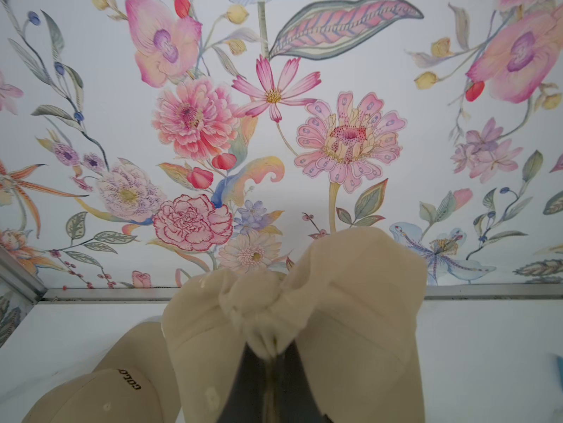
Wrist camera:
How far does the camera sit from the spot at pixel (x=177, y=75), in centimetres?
28.0

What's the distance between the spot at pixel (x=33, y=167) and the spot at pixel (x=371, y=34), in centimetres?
52.8

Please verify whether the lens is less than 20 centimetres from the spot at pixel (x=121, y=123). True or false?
False

